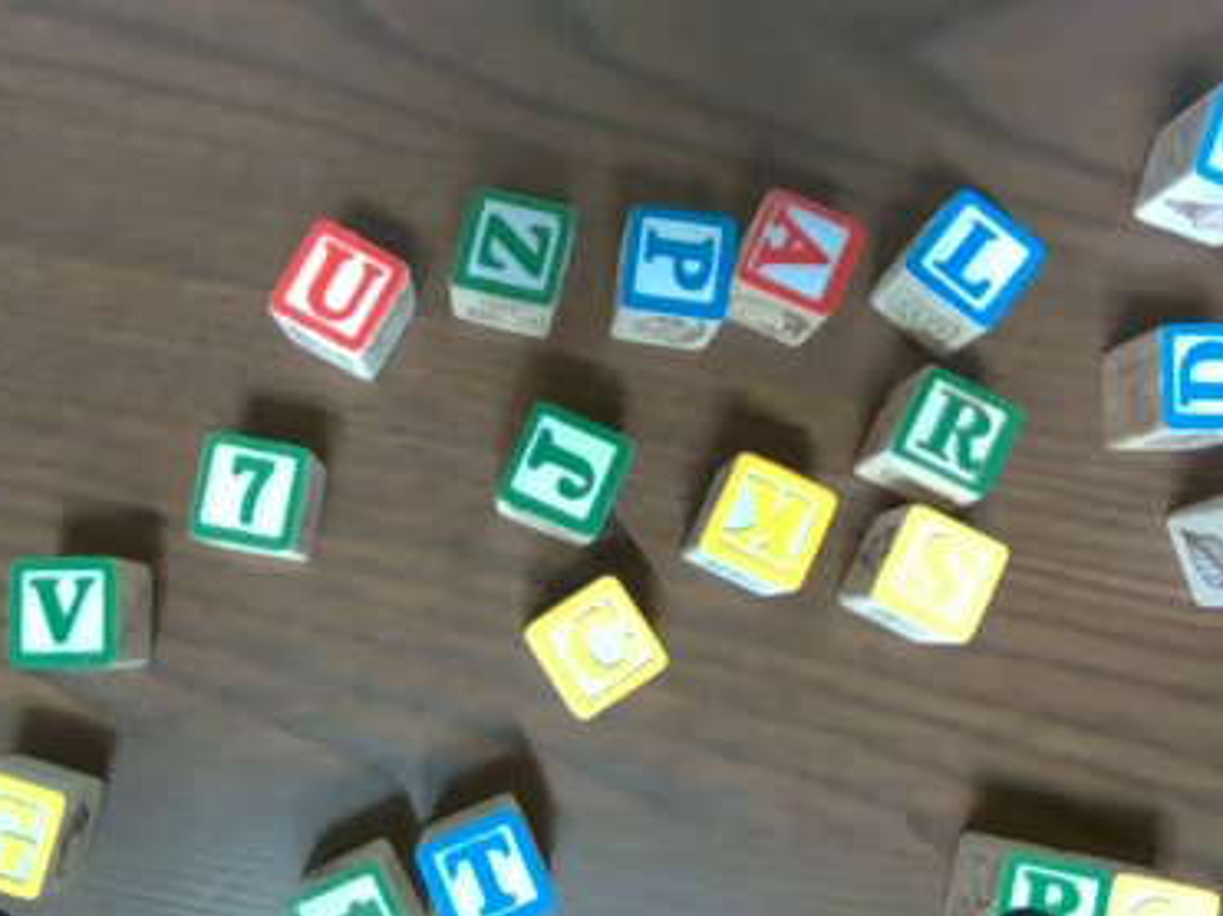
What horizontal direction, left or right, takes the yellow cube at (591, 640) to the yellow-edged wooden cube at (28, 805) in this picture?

left

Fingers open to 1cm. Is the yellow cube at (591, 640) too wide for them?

yep

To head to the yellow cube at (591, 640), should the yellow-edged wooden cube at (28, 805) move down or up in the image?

up

